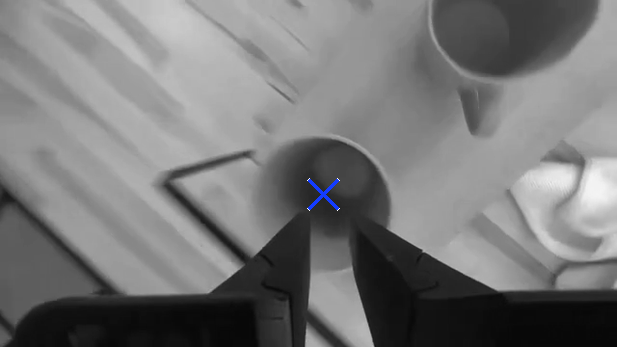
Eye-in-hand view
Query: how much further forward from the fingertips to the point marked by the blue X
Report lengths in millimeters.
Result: 159
